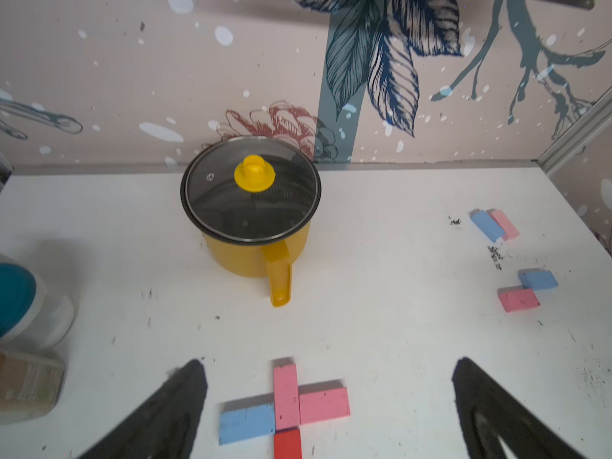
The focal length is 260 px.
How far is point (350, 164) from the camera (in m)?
0.590
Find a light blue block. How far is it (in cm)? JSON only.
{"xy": [535, 279], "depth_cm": 46.2}
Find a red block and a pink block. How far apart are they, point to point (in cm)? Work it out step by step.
Red block: at (288, 443), depth ≈ 28.8 cm
Pink block: at (323, 405), depth ≈ 31.1 cm
Difference across the image ≈ 4.6 cm
Depth difference = 31.1 - 28.8 = 2.3 cm
Distance = √(difference across the image² + depth difference²) = √(4.6² + 2.3²) = 5.1 cm
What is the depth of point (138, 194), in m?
0.436
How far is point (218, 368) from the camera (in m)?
0.325
